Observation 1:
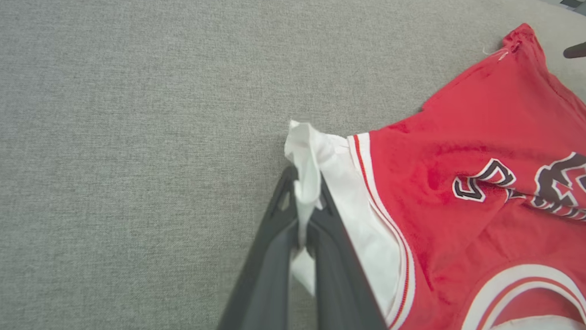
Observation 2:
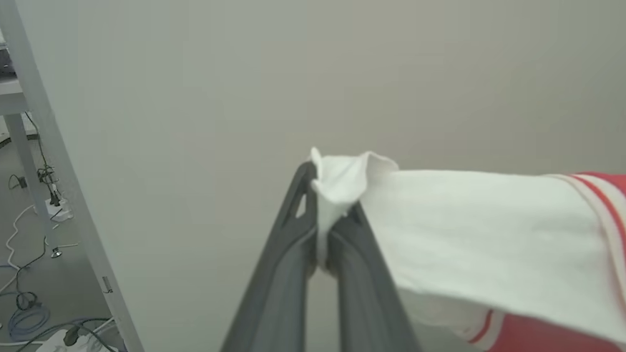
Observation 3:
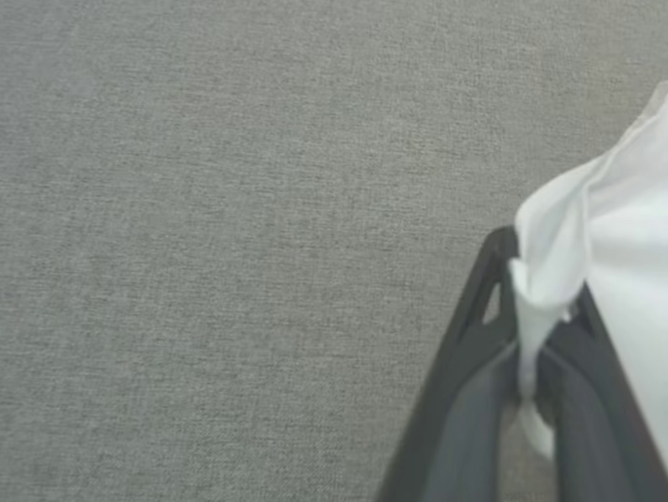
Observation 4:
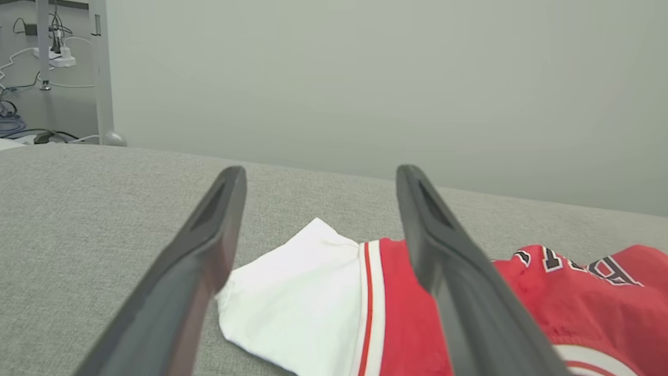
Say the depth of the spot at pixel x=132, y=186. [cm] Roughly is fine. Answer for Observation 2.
It's roughly 48 cm from the lens.
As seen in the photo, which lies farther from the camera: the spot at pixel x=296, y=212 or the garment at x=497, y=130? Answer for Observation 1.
Probably the garment at x=497, y=130.
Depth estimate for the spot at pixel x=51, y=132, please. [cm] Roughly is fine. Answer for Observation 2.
About 44 cm.
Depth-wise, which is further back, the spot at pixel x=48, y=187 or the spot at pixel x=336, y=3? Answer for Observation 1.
Farther: the spot at pixel x=336, y=3
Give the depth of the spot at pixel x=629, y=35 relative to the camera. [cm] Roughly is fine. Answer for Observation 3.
31 cm, roughly.
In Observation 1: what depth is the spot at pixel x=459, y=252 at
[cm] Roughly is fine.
It's roughly 20 cm from the lens.
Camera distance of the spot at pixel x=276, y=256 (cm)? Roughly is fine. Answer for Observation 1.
It's roughly 7 cm from the lens.
